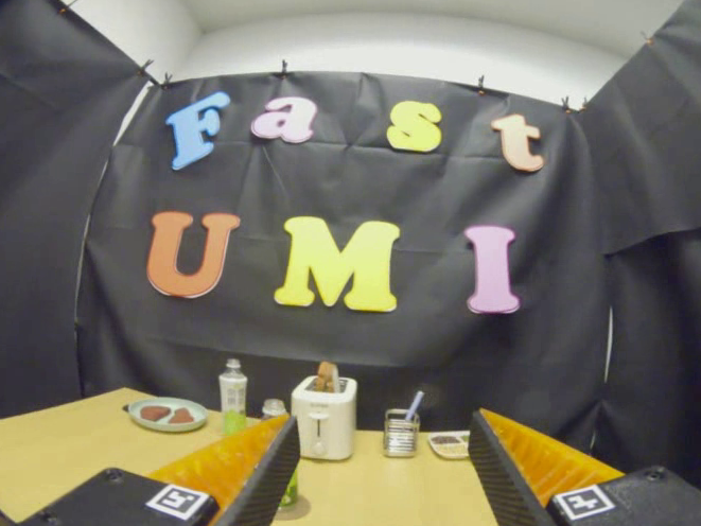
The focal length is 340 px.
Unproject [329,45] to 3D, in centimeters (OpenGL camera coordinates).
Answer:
(-13.6, 116.1, -126.7)

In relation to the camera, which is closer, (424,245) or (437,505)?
(437,505)

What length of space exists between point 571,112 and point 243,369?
1.642 metres

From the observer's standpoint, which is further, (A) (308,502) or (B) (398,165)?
(B) (398,165)

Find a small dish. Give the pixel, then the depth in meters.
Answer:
(450, 443), 0.651 meters

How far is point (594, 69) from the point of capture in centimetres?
114.8

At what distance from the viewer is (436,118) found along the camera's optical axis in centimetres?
114.2

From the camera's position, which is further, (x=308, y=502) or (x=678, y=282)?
(x=678, y=282)

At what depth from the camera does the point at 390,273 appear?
0.986 m

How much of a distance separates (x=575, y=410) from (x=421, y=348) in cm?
56.7

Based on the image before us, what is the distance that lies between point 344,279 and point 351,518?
72.4cm

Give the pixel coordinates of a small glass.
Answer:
[400, 432]

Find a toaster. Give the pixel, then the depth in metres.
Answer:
(325, 417), 0.594 metres

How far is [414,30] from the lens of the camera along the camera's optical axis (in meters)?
1.276

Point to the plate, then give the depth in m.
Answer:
[168,414], 0.684 m

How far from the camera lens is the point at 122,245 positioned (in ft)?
3.239

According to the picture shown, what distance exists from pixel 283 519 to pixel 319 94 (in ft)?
4.688

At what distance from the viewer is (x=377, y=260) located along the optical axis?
3.277ft

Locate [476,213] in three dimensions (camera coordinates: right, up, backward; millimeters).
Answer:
(397, 185, -1027)

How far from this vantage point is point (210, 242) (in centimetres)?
101.1

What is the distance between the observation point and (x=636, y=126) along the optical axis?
27.63 inches
